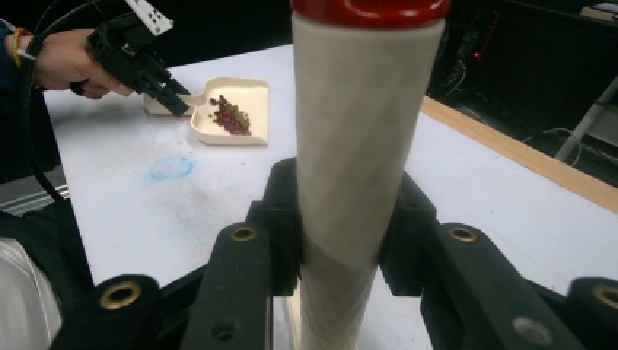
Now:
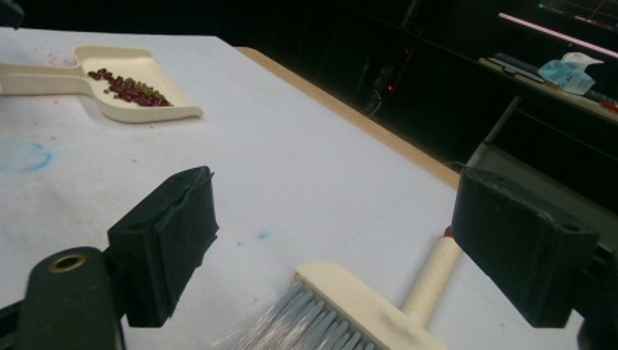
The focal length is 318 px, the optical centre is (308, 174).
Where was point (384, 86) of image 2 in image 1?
[469, 54]
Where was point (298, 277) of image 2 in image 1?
hidden
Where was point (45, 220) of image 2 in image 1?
[197, 209]
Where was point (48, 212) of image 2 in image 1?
[198, 203]
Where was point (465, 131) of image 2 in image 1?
[572, 93]
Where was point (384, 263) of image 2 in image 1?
hidden
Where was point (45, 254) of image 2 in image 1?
[201, 229]
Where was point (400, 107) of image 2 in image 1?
[489, 74]
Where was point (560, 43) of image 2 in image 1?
out of view
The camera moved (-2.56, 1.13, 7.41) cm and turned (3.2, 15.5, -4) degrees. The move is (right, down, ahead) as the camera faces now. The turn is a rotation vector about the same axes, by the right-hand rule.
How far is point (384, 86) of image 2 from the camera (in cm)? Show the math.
Same point in image 1: (469, 54)
Lens distortion: small
Without the rotation = (469, 54) rotated by (-3.2, -15.5, 4) degrees = (376, 91)
Disparity in x = 376 - 384 = -8 px, too small to triangulate
Estimated depth: about 198.7 cm
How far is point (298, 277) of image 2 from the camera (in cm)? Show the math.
Same point in image 1: hidden, so can't triangulate
Estimated depth: about 21.5 cm
